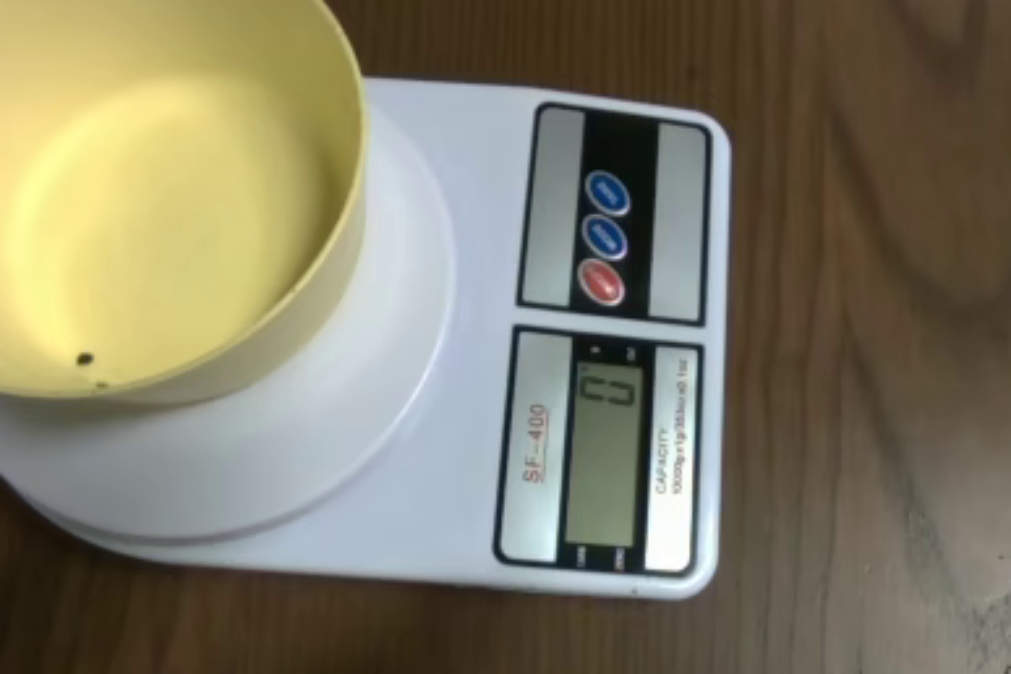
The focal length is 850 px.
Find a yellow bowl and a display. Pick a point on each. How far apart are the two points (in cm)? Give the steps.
Yellow bowl: at (95, 150), depth: about 22.9 cm
Display: at (604, 382), depth: about 24.4 cm
Offset in the image plane: about 15.2 cm
Depth offset = 24.4 - 22.9 = 1.5 cm
Distance = sqrt(offset in the image plane^2 + depth offset^2) = sqrt(15.2^2 + 1.5^2) = 15.3 cm
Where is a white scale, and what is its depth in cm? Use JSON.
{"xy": [476, 448], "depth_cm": 23.6}
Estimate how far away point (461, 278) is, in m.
0.25
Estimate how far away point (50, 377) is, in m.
0.21
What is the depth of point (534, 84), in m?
0.29
